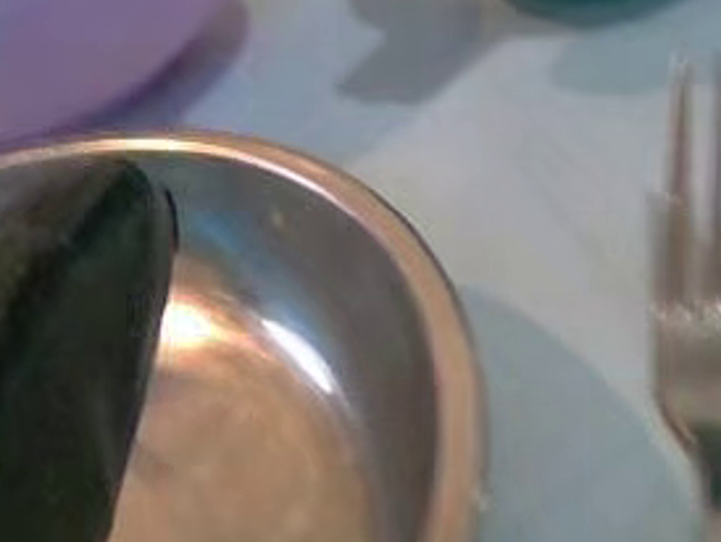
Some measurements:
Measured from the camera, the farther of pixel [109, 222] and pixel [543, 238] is pixel [543, 238].
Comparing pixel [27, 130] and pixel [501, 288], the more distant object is pixel [27, 130].
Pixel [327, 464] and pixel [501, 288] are 4.4 centimeters apart.
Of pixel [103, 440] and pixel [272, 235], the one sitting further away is pixel [272, 235].
